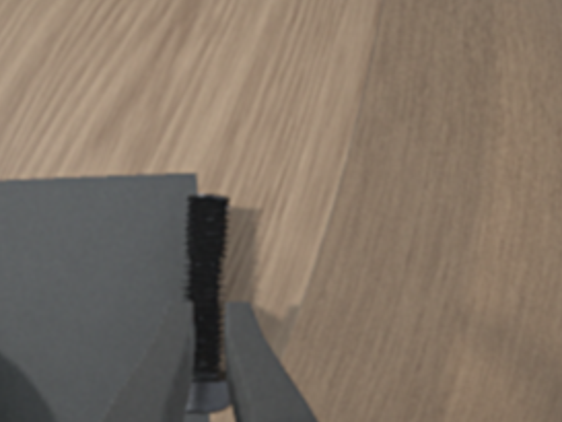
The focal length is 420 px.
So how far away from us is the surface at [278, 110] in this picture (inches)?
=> 8.4
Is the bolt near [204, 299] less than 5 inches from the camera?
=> no
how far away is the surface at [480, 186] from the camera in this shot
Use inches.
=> 53.1
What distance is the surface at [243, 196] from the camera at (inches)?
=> 7.9
